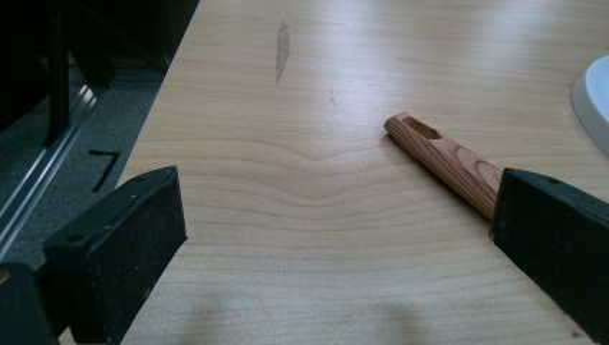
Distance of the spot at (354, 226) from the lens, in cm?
13.7 centimeters.
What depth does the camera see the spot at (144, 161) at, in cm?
15.2 centimeters.
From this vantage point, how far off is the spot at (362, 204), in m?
0.144 meters.
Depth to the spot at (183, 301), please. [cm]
11.1 centimeters.
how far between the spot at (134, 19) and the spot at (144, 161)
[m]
1.306 meters.
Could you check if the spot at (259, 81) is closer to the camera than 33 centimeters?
Yes.
